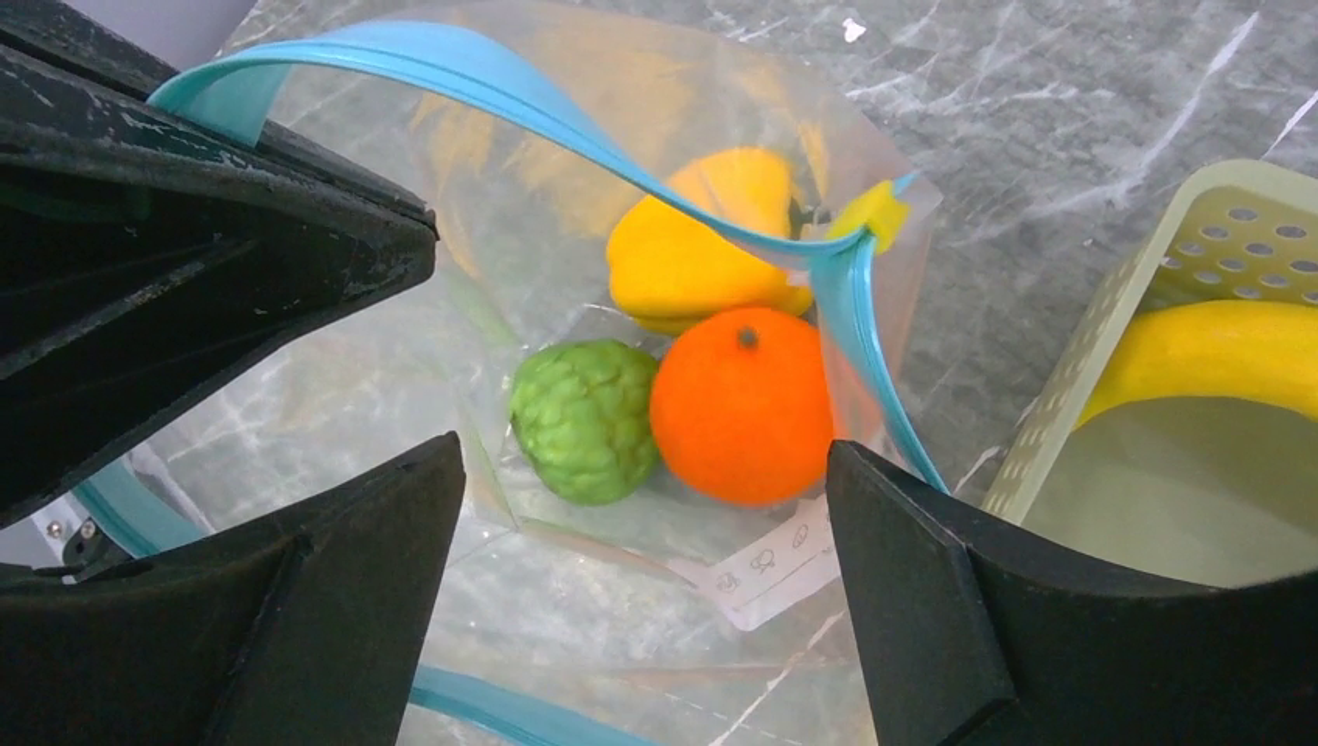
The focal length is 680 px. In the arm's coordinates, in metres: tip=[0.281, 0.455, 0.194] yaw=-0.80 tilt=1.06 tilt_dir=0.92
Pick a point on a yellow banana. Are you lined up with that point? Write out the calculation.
Yellow banana: pixel (1219, 348)
Going straight down, the gripper lands at: (727, 465)
Error right in the picture ≈ 0.166 m
Error up in the picture ≈ 0.038 m
Picture right, in the arm's axes = (cos(yaw), sin(yaw)) = (cos(-0.80), sin(-0.80)) = (0.697, -0.717)
Picture up, in the arm's axes = (-sin(yaw), cos(yaw)) = (0.717, 0.697)
Move = error right × picture right + error up × picture up = 0.166 × (0.697, -0.717) + 0.038 × (0.717, 0.697) = (0.143, -0.093) m
New position = tip + move = (0.281, 0.455) + (0.143, -0.093) = (0.424, 0.362) m
Length of the move = √(0.143² + (-0.093)²) = 0.171 m
Lined up (within 0.02 m)? 0.171 ≥ 0.02, so no
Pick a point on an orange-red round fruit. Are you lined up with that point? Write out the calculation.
Orange-red round fruit: pixel (739, 395)
Going straight down, the gripper lands at: (727, 465)
Error right in the picture ≈ 0.006 m
Error up in the picture ≈ 0.025 m
Picture right, in the arm's axes = (cos(yaw), sin(yaw)) = (cos(-0.80), sin(-0.80)) = (0.697, -0.717)
Picture up, in the arm's axes = (-sin(yaw), cos(yaw)) = (0.717, 0.697)
Move = error right × picture right + error up × picture up = 0.006 × (0.697, -0.717) + 0.025 × (0.717, 0.697) = (0.022, 0.013) m
New position = tip + move = (0.281, 0.455) + (0.022, 0.013) = (0.303, 0.468) m
Length of the move = √(0.022² + 0.013²) = 0.026 m
Lined up (within 0.02 m)? 0.026 ≥ 0.02, so no
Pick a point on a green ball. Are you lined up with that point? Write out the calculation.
Green ball: pixel (578, 404)
Going straight down, the gripper lands at: (727, 465)
Error right in the picture ≈ -0.059 m
Error up in the picture ≈ 0.024 m
Picture right, in the arm's axes = (cos(yaw), sin(yaw)) = (cos(-0.80), sin(-0.80)) = (0.697, -0.717)
Picture up, in the arm's axes = (-sin(yaw), cos(yaw)) = (0.717, 0.697)
Move = error right × picture right + error up × picture up = -0.059 × (0.697, -0.717) + 0.024 × (0.717, 0.697) = (-0.024, 0.059) m
New position = tip + move = (0.281, 0.455) + (-0.024, 0.059) = (0.257, 0.514) m
Length of the move = √((-0.024)² + 0.059²) = 0.064 m
Lined up (within 0.02 m)? 0.064 ≥ 0.02, so no
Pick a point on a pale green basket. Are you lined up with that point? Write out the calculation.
Pale green basket: pixel (1174, 493)
Going straight down, the gripper lands at: (727, 465)
Error right in the picture ≈ 0.173 m
Error up in the picture ≈ -0.011 m
Picture right, in the arm's axes = (cos(yaw), sin(yaw)) = (cos(-0.80), sin(-0.80)) = (0.697, -0.717)
Picture up, in the arm's axes = (-sin(yaw), cos(yaw)) = (0.717, 0.697)
Move = error right × picture right + error up × picture up = 0.173 × (0.697, -0.717) + (-0.011) × (0.717, 0.697) = (0.113, -0.132) m
New position = tip + move = (0.281, 0.455) + (0.113, -0.132) = (0.394, 0.323) m
Length of the move = √(0.113² + (-0.132)²) = 0.174 m
Lined up (within 0.02 m)? 0.174 ≥ 0.02, so no
